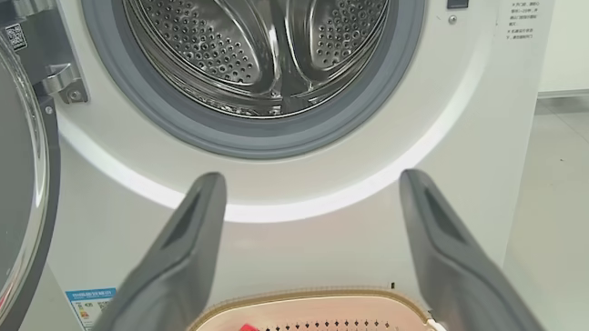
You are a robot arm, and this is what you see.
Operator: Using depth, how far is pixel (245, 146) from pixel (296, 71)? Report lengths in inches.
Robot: 13.0 inches.
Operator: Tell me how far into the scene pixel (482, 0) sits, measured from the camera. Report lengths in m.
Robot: 0.402 meters.
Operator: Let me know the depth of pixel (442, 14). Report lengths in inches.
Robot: 16.2 inches.
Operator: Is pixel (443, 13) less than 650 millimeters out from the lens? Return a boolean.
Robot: True
